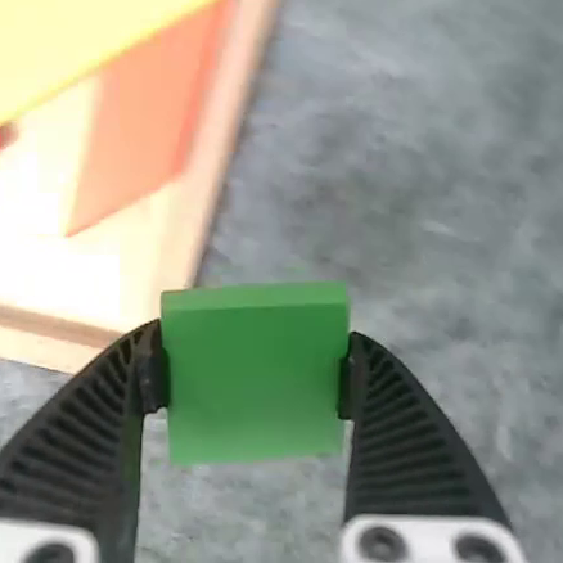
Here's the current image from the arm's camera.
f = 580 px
- If the yellow triangle had been mistakenly moved to exactly where the green square is, which way would it need to go back in the image, right or left?
- Left
- Viewing this photo on a small screen that starts at the top and scrolls down, which of the green square or the yellow triangle comes into view first?
- The yellow triangle
- If a spotlight crossed the photo starting at the left edge, would it light the yellow triangle after or before lighting the centre?
- Before
